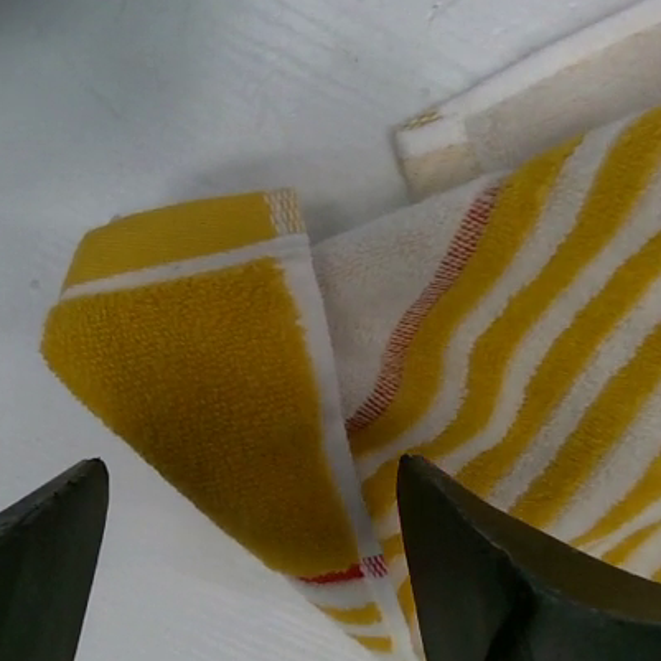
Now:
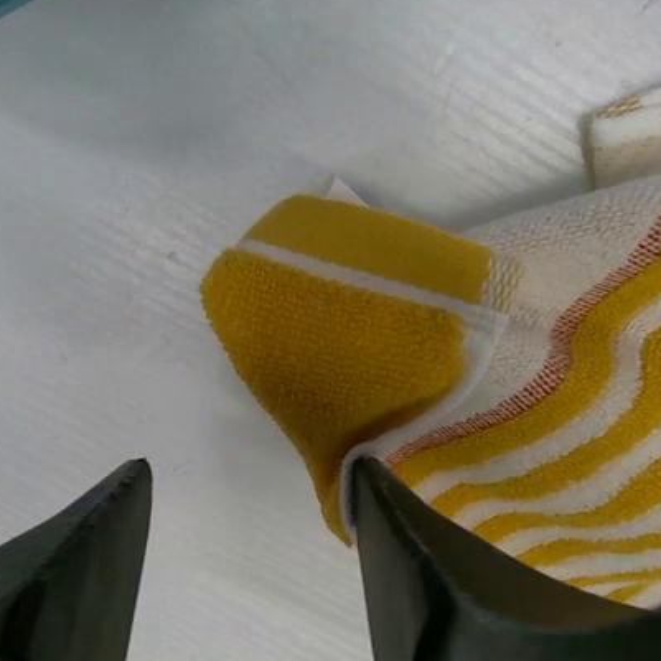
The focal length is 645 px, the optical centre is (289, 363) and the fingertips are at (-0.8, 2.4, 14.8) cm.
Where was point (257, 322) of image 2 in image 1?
[103, 346]
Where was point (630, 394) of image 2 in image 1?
[455, 405]
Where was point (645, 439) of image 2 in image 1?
[471, 440]
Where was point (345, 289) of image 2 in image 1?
[165, 285]
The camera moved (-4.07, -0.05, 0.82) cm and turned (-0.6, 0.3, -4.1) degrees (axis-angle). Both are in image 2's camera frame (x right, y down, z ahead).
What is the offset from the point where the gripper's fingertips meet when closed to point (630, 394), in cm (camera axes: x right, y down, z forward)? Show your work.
Match in image 1: (455, 405)
Lens distortion: small
Without the rotation = (455, 405) rotated by (0.6, -0.3, 4.1) degrees = (448, 410)
Parallax in x = 448 − 630 = -182 px
Pixels from centre = 448 − 289 = 159 px
Depth = (focal length × move right − pixels from centre × move ahead) ÷ parallax = (645 × (-4.07) − 159 × 0.82) ÷ (-182) = (-2625.15 − 130.38) ÷ (-182) = -2755.53 ÷ (-182) = 15.1 cm
Right of the camera = (x − centre x) × depth ÷ focal length = (630 − 289) × 15.1 ÷ 645 = 8.0 cm
Down from the camera = (y − centre y) × depth ÷ focal length = (394 − 363) × 15.1 ÷ 645 = 0.7 cm
From the fingertips = (right, down, depth) − fingertips = (8.0, 0.7, 15.1) − (-0.8, 2.4, 14.8) = (8.8, -1.7, 0.3) cm
Is that point where the fingertips would close? no
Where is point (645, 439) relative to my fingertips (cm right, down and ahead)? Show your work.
Match in image 1: (471, 440)
Lens distortion: small
Without the rotation = (471, 440) rotated by (0.6, -0.3, 4.1) degrees = (461, 446)
Parallax in x = 461 − 645 = -184 px
Pixels from centre = 461 − 289 = 172 px
Depth = (focal length × move right − pixels from centre × move ahead) ÷ parallax = (645 × (-4.07) − 172 × 0.82) ÷ (-184) = (-2625.15 − 141.04) ÷ (-184) = -2766.19 ÷ (-184) = 15.0 cm
Right of the camera = (x − centre x) × depth ÷ focal length = (645 − 289) × 15.0 ÷ 645 = 8.3 cm
Down from the camera = (y − centre y) × depth ÷ focal length = (439 − 363) × 15.0 ÷ 645 = 1.8 cm
From the fingertips = (right, down, depth) − fingertips = (8.3, 1.8, 15.0) − (-0.8, 2.4, 14.8) = (9.1, -0.6, 0.2) cm
Is that point where the fingertips would close? no
